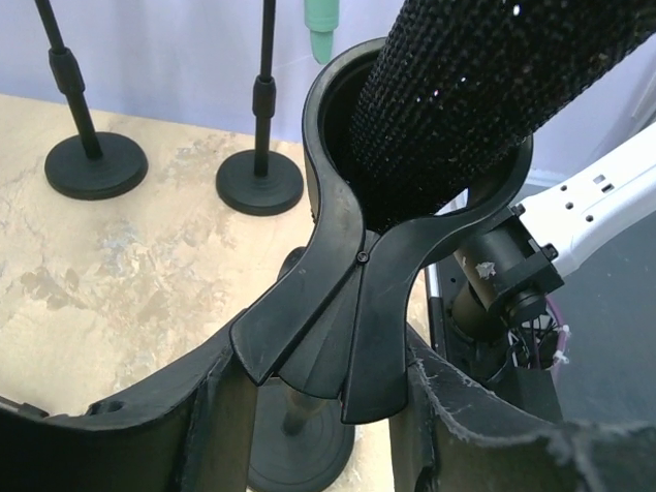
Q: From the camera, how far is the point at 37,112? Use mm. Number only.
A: 606
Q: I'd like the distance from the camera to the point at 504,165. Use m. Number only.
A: 0.116
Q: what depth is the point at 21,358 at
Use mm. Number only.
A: 396
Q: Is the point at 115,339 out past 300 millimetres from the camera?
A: Yes.
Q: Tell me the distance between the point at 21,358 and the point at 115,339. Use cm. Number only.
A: 7.5
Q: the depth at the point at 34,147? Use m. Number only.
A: 0.563
